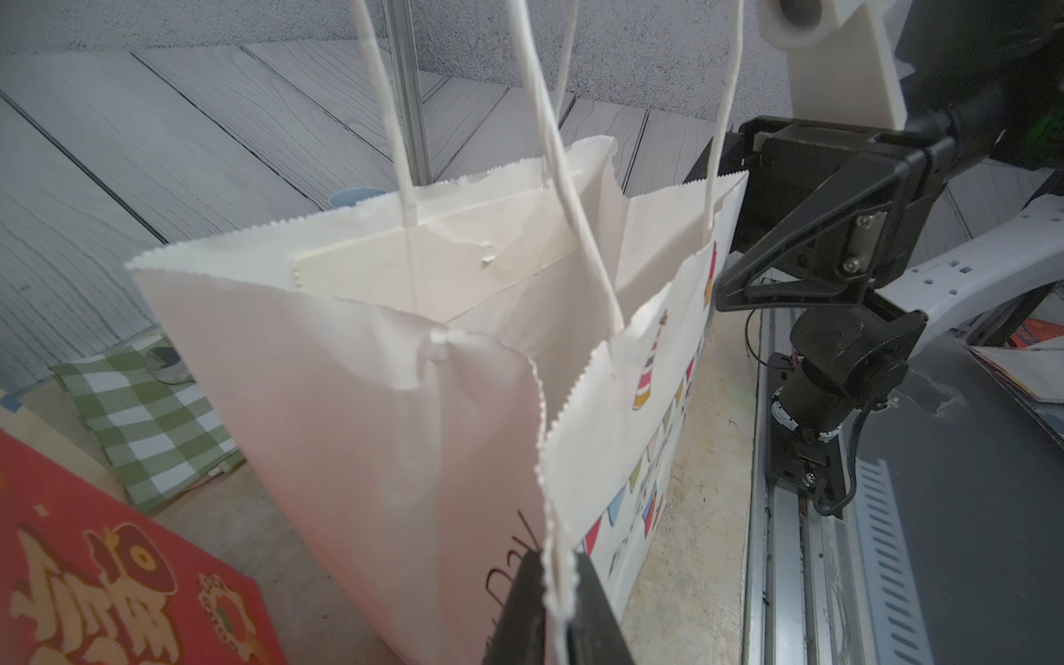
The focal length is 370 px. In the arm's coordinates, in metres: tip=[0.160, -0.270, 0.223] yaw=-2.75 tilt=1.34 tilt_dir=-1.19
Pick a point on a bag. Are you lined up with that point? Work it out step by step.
Bag: pixel (385, 333)
Spot straight below the gripper: (545, 564)
Gap right in the picture ≈ -0.041 m
Gap up in the picture ≈ 0.028 m
Picture right, in the arm's axes = (cos(yaw), sin(yaw)) = (cos(-2.75), sin(-2.75)) = (-0.924, -0.382)
Picture up, in the arm's axes = (-sin(yaw), cos(yaw)) = (0.382, -0.924)
Move = gap right × picture right + gap up × picture up = -0.041 × (-0.924, -0.382) + 0.028 × (0.382, -0.924) = (0.049, -0.010) m
New position = tip + move = (0.160, -0.270) + (0.049, -0.010) = (0.209, -0.280) m
Length of the move = √(0.049² + (-0.010)²) = 0.050 m
Lined up (within 0.02 m)? 0.050 ≥ 0.02, so no
